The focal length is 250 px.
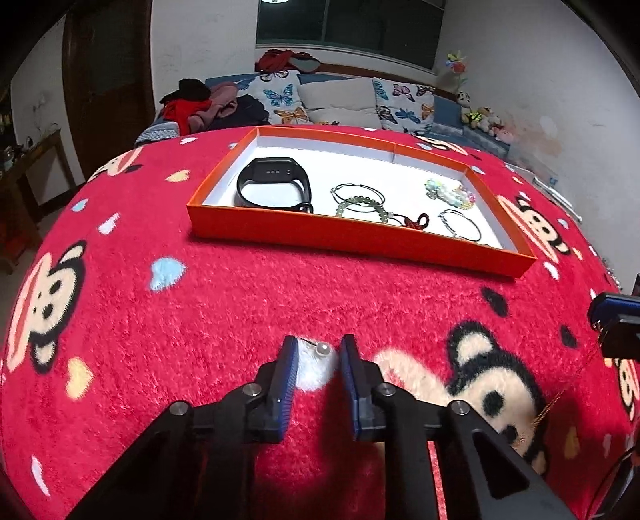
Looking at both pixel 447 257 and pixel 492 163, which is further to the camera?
pixel 492 163

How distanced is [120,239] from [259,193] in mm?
159

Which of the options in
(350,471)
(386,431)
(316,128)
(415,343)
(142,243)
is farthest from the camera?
(316,128)

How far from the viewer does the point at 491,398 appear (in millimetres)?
127

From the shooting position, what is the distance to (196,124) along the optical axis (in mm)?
1099

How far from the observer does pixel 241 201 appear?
9.05 inches

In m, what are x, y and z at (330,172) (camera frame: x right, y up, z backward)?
(0.013, 0.132, -0.287)

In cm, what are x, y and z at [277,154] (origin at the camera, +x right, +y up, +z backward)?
(-5.9, 17.4, -31.2)

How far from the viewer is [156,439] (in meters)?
0.049

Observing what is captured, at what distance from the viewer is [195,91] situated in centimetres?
104.6

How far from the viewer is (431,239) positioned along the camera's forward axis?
0.594ft

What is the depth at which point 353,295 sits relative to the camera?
0.175 meters

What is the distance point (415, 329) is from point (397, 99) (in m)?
2.160

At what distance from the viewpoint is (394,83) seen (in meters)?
1.497

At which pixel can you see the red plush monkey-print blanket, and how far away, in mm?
(240, 295), 165 mm

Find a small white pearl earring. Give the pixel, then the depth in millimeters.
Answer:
(323, 349), 146 millimeters

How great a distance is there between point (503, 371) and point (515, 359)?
2.0 cm

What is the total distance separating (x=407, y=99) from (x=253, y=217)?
2.194 meters

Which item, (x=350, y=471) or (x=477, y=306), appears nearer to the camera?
(x=350, y=471)
